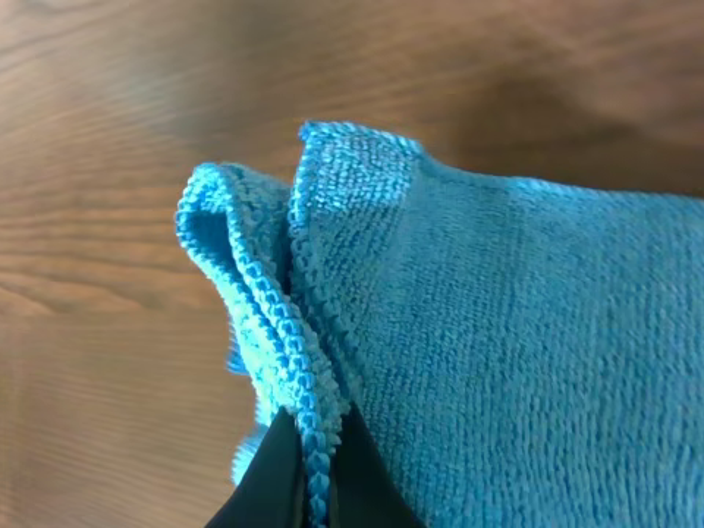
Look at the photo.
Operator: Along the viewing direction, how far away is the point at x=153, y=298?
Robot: The camera is 25.1 cm from the point at x=153, y=298.
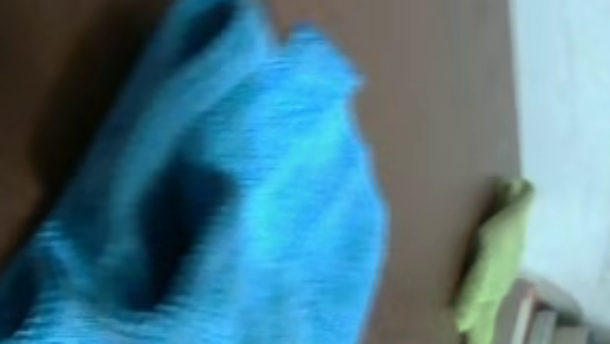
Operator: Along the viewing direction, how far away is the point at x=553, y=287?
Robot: The camera is 125.0 cm from the point at x=553, y=287.
